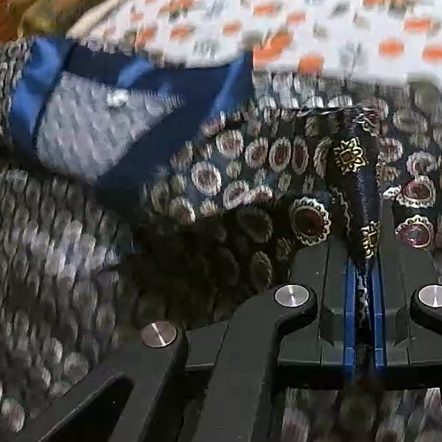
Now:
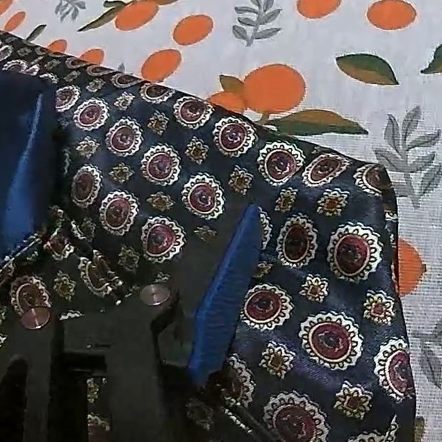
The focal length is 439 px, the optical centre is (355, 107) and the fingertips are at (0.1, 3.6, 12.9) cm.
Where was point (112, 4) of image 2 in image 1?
[244, 49]
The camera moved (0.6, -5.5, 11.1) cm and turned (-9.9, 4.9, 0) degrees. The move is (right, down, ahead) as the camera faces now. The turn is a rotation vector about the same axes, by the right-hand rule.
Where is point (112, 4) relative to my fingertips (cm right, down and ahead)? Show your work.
Match in image 1: (244, 49)
Lens distortion: too large to triangulate
Depth by eye ~ 22.1 cm
Right of the camera ~ -14.1 cm
Down from the camera ~ -6.0 cm
From the fingertips = (right, down, depth) - fingertips = (-14.1, -6.0, 22.1) - (0.1, 3.6, 12.9) = (-14.2, -9.6, 9.2) cm
Would the fingertips close on that exact spot? no
